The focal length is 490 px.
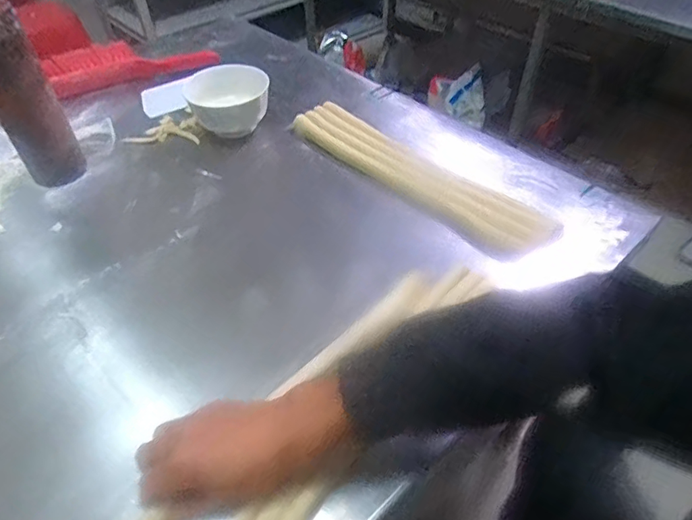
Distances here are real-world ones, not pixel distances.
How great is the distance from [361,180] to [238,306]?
25.5cm

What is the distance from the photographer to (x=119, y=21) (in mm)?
2482

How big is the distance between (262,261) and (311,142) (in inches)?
9.39

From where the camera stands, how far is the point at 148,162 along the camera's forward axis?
78.1cm

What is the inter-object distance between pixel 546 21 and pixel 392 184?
101.9cm

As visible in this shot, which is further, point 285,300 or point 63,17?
point 63,17

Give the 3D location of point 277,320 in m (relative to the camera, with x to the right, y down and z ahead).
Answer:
(-0.092, 0.081, 0.658)

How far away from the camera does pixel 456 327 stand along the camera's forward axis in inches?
15.35

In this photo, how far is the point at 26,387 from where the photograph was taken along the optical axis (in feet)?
1.746

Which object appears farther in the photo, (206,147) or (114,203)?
(206,147)

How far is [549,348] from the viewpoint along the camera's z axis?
1.202 ft

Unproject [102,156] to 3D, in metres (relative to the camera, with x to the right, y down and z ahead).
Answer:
(-0.393, -0.167, 0.790)

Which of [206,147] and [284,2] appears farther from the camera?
[284,2]

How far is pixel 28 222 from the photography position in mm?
684

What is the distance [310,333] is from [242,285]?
11.2 cm

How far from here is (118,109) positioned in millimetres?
905

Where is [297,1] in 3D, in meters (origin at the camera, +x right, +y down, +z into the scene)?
(-0.211, -1.116, 2.108)

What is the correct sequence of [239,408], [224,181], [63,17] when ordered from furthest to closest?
[63,17], [224,181], [239,408]

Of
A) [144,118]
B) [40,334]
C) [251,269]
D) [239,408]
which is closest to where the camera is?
[239,408]

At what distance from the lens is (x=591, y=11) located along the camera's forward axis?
119.0cm

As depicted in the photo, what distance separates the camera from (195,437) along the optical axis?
0.379 meters

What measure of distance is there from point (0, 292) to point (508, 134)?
6.680 feet

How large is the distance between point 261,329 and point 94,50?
2.241 ft
